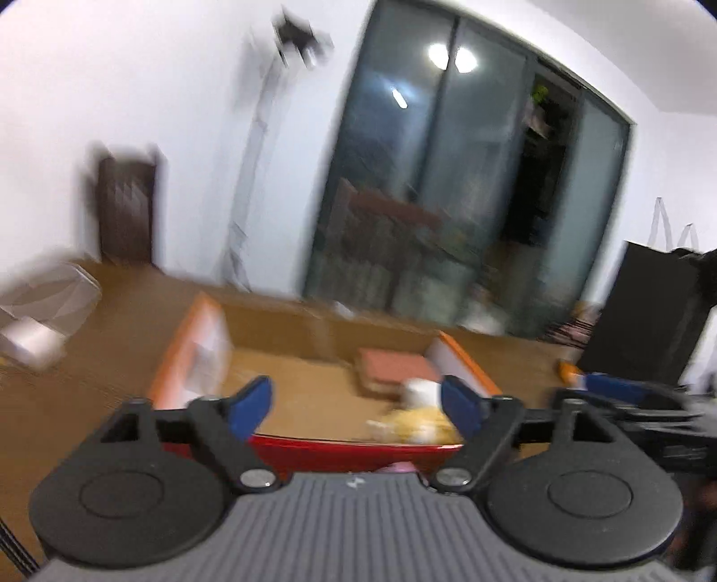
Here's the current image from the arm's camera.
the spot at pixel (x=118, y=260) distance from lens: 0.70 m
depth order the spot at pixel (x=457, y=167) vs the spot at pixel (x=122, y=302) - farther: the spot at pixel (x=457, y=167)
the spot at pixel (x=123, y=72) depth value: 0.52 m
